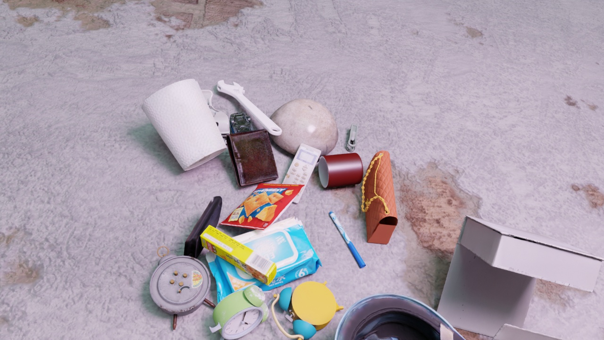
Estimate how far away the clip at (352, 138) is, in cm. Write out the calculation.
Edges: (354, 124), (349, 152)
Real size across the line of sight ≈ 7.0 cm
Size in pixels = √((354 - 349)² + (152 - 124)²) = 28 px
Focal length ≈ 430 px
Distance = focal length · real size / size in pixels = 430 · 7.0 / 28 = 107.5 cm
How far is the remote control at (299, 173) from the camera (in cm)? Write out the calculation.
Edges: (317, 149), (293, 203)
Real size across the line of sight ≈ 13.3 cm
Size in pixels = √((317 - 293)² + (203 - 149)²) = 59 px
Distance = focal length · real size / size in pixels = 430 · 13.3 / 59 = 96.9 cm
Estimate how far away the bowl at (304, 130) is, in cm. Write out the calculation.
Edges: (270, 137), (338, 137)
Real size across the line of sight ≈ 16.4 cm
Size in pixels = 338 - 270 = 68 px
Distance = focal length · real size / size in pixels = 430 · 16.4 / 68 = 103.7 cm
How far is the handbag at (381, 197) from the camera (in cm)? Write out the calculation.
Edges: (374, 154), (385, 244)
Real size across the line of sight ≈ 19.5 cm
Size in pixels = √((385 - 374)² + (244 - 154)²) = 91 px
Distance = focal length · real size / size in pixels = 430 · 19.5 / 91 = 92.1 cm
